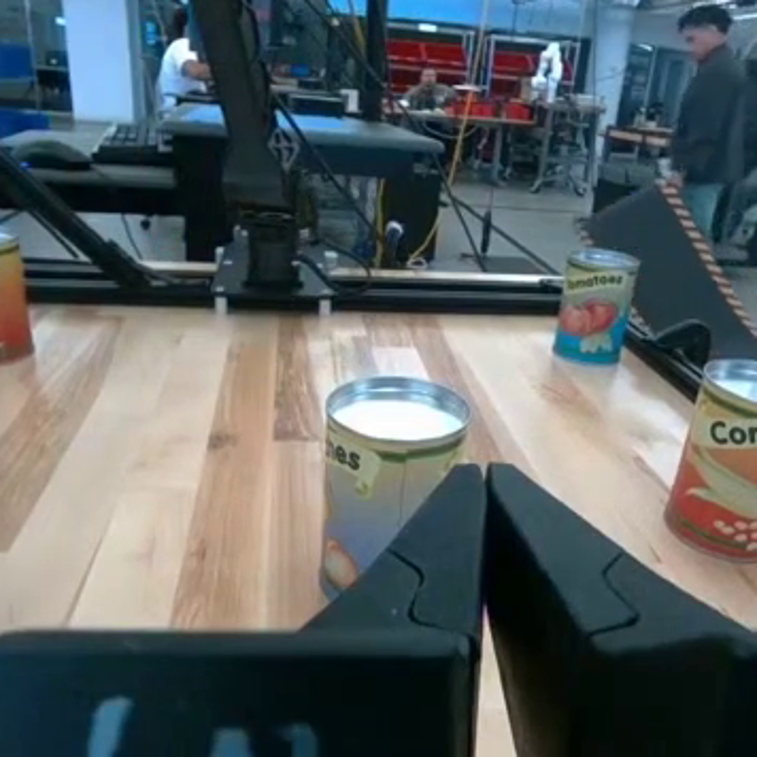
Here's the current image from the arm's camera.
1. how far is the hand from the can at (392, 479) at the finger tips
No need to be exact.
193 mm
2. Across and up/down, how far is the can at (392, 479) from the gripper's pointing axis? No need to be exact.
22 mm left, 91 mm down
